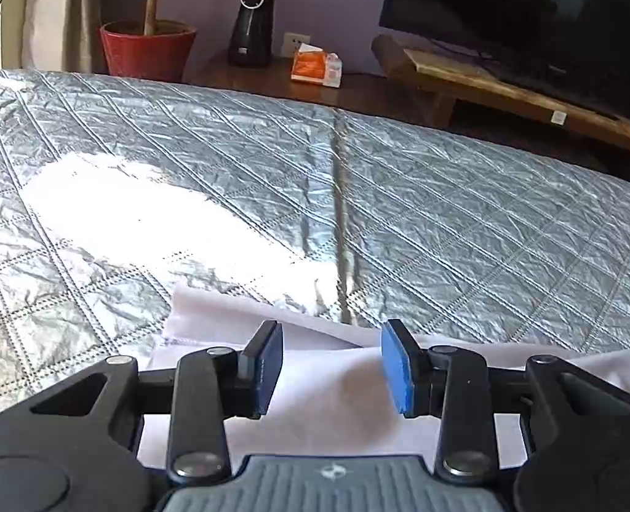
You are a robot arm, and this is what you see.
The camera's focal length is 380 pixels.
**How far off is the surface at (584, 433) from whoever took this picture? [cm]**
Somewhere near 6.0 centimetres.

**quick q: the surface at (106, 395) farther from cam than the surface at (331, 117)? Write 1 for yes and 0 for no.**
0

**Quick check: how far is the surface at (106, 395) from the surface at (390, 215)? [cm]**
About 35.0 centimetres.

